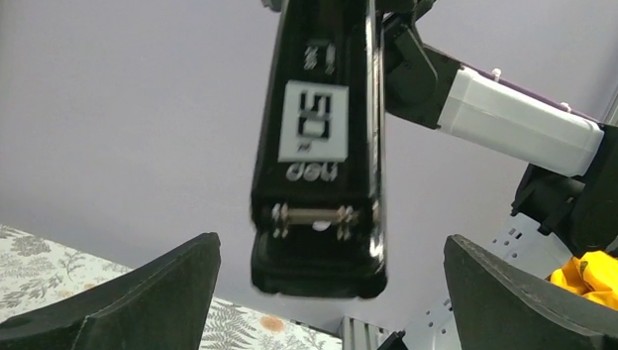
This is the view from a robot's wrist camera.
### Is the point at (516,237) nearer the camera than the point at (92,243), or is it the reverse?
The point at (516,237)

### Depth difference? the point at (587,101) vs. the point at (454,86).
13.9 inches

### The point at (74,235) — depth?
31.3 inches

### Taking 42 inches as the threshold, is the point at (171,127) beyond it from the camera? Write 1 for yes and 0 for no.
0

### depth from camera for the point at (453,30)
27.3 inches

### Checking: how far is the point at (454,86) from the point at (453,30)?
15.7 inches

